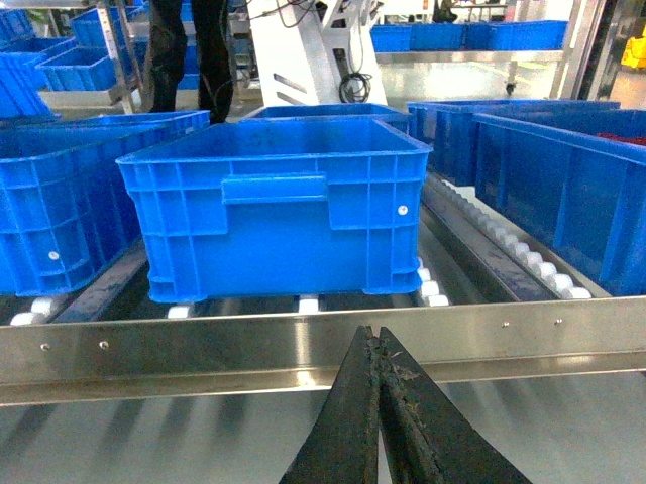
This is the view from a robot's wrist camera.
The point at 465,200 or the point at 385,179, which one's closer?
[A] the point at 465,200
[B] the point at 385,179
Answer: [B]
The point at 225,197 or the point at 493,420, which one's closer?
[A] the point at 225,197
[B] the point at 493,420
Answer: [A]
The point at 527,228 or the point at 479,358, which one's closer?
[A] the point at 527,228
[B] the point at 479,358
Answer: [B]
